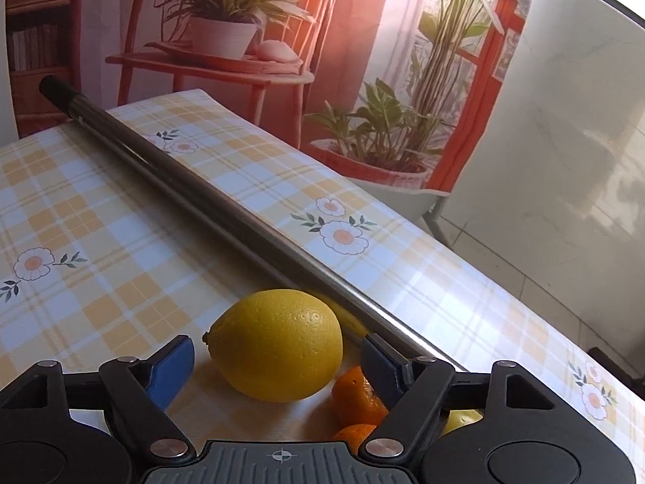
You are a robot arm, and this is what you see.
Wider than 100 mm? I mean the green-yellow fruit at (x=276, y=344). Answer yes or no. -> No
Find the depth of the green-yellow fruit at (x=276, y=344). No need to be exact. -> Depth: 15 cm.
